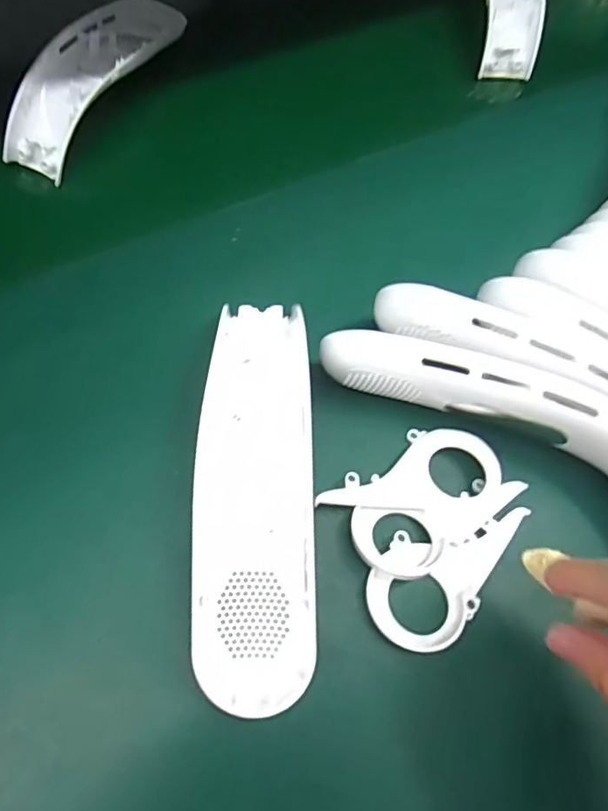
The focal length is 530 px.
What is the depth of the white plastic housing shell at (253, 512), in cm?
25.5
